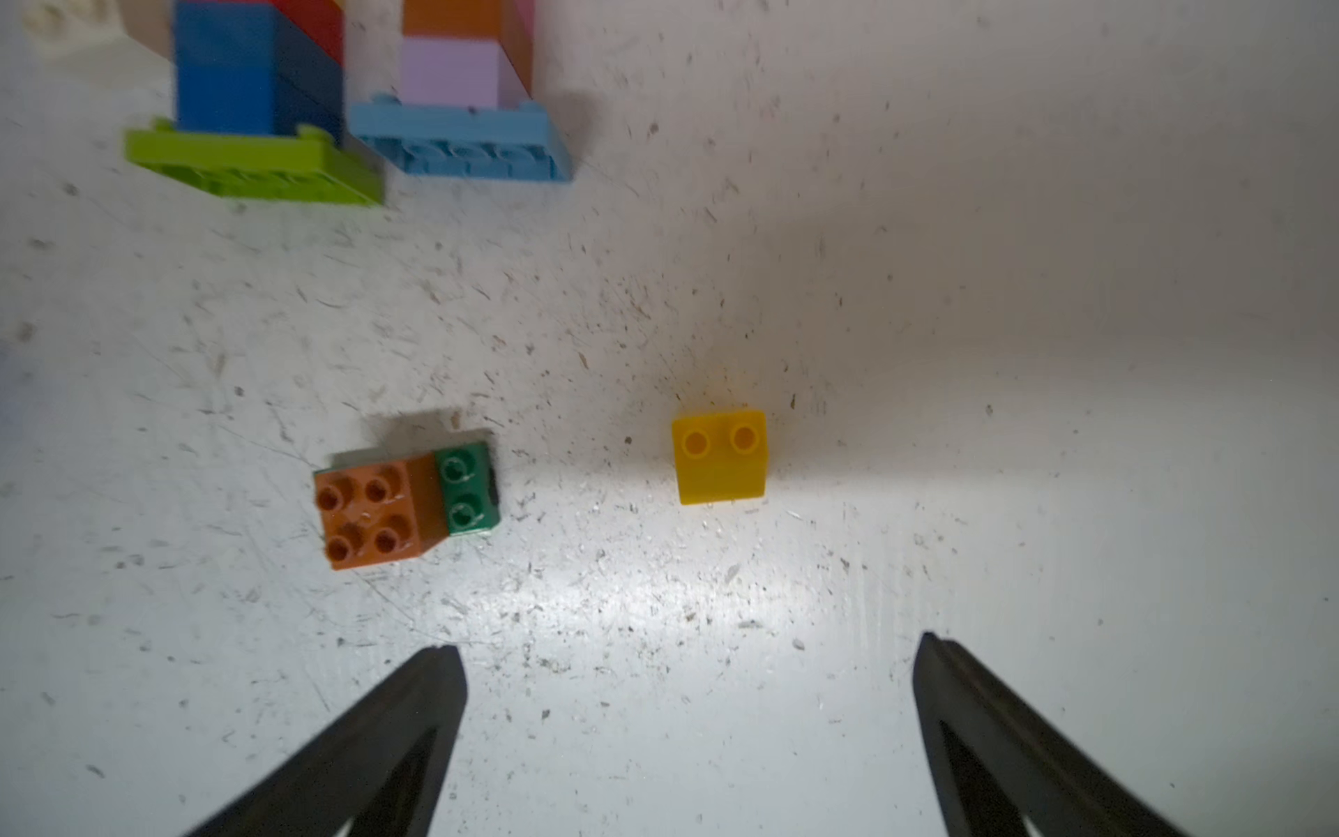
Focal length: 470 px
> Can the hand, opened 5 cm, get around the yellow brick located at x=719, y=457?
yes
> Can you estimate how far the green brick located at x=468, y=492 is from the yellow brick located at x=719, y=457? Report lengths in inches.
4
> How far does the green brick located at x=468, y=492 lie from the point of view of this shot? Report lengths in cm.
18
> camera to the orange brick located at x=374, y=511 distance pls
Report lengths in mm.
157
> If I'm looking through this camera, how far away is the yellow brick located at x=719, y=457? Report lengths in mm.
157
